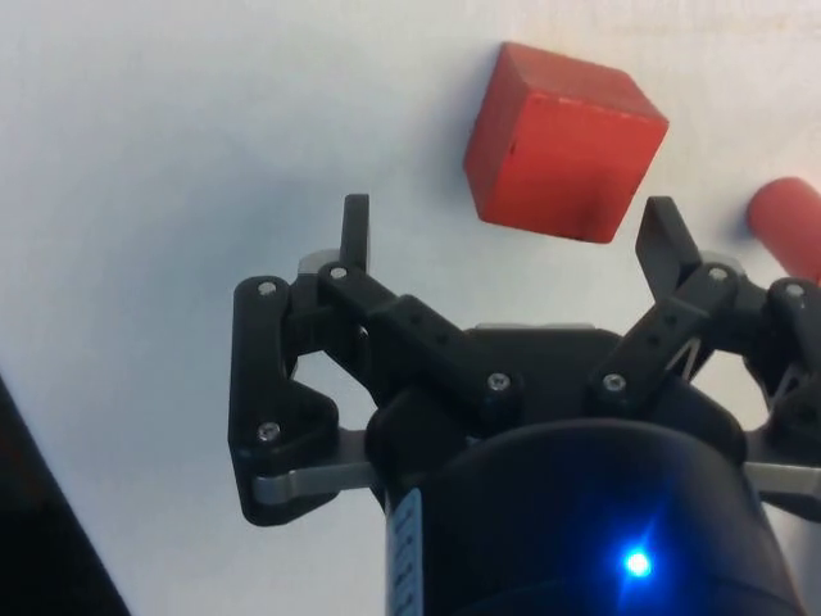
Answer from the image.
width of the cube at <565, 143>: 6.9 cm
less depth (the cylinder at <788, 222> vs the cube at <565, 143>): the cube
